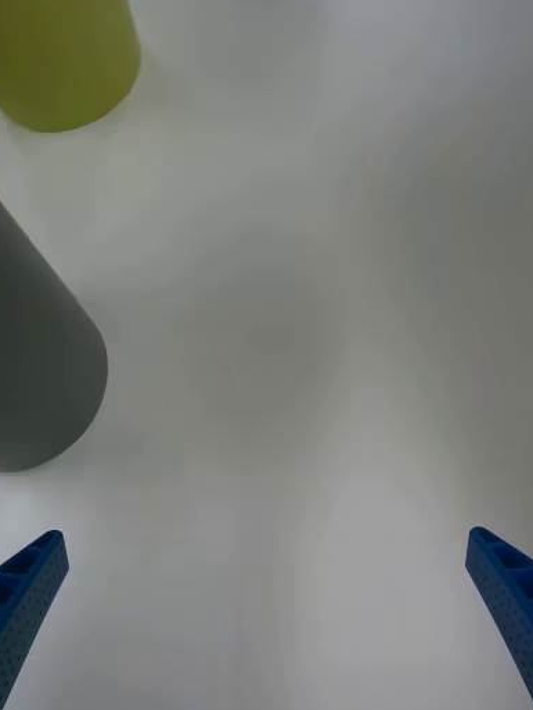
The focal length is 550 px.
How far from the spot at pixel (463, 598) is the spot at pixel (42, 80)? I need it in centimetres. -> 54.6 cm.
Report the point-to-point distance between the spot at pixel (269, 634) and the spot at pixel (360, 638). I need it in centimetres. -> 6.4 cm.
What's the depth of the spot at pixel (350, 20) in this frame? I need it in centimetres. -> 55.6 cm.
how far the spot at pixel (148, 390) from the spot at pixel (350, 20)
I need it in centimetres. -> 41.8 cm.
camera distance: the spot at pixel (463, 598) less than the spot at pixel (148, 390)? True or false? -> True.
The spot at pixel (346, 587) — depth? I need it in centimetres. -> 37.8 cm.
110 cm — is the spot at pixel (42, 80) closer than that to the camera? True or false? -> True.
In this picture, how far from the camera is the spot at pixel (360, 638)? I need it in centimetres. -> 36.5 cm.
